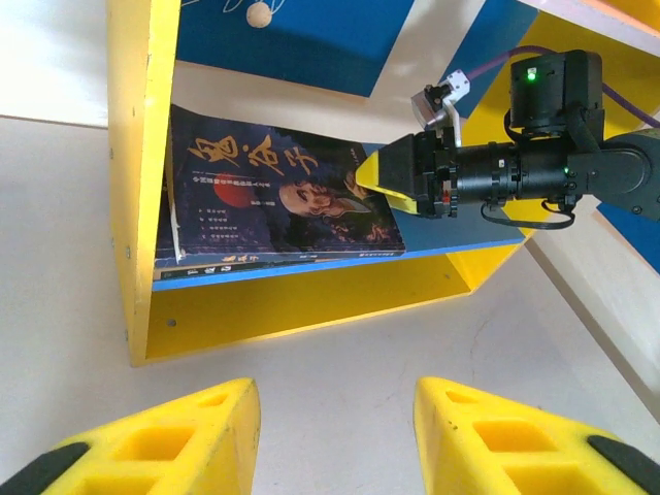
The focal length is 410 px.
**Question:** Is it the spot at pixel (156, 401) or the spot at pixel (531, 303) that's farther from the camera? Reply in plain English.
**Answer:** the spot at pixel (531, 303)

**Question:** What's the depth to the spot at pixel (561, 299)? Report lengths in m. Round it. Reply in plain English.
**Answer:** The camera is 0.75 m from the spot at pixel (561, 299).

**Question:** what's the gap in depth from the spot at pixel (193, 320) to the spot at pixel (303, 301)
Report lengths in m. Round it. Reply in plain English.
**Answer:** Depth difference is 0.07 m.

